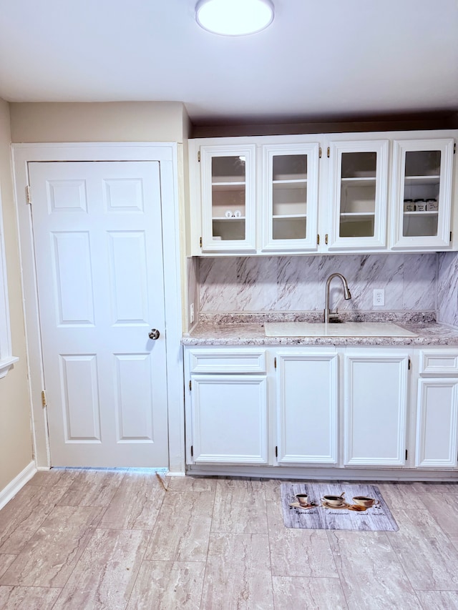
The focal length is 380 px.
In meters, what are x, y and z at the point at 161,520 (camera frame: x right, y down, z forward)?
(-0.36, 1.16, 2.05)

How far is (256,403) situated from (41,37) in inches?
83.3

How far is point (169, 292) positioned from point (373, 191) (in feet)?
4.74

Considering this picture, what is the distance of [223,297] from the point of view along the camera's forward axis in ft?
9.47

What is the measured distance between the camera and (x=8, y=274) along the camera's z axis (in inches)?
88.9

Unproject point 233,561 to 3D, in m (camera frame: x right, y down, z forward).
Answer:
(0.02, 1.18, 1.76)

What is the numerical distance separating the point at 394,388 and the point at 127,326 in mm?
1680

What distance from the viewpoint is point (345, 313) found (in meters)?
2.83

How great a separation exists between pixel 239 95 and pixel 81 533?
253 centimetres

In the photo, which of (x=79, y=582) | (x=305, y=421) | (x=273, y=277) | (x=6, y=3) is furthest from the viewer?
(x=273, y=277)

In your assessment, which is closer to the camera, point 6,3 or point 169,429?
point 6,3

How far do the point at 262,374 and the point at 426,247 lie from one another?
1.33m

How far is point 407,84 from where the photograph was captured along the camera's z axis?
6.86ft

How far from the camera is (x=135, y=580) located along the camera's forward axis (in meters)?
1.66

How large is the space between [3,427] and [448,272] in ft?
9.80

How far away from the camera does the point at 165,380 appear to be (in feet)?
8.00

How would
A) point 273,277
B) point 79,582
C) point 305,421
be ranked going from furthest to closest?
1. point 273,277
2. point 305,421
3. point 79,582

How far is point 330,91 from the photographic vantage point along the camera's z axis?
7.15 feet

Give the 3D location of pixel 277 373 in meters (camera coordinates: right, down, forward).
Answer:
(0.29, 0.42, 2.33)

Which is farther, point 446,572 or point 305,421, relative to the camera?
point 305,421

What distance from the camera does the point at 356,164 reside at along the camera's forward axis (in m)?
2.43

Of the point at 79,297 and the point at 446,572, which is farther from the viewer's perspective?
the point at 79,297

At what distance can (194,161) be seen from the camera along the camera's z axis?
2.44 m
